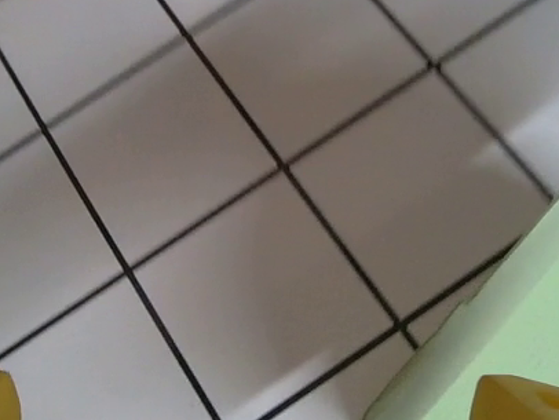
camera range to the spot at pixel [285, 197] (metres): 0.29
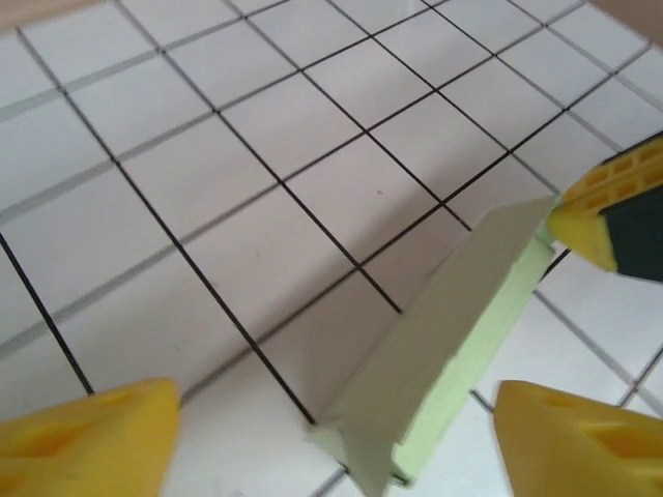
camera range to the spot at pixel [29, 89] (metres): 0.37
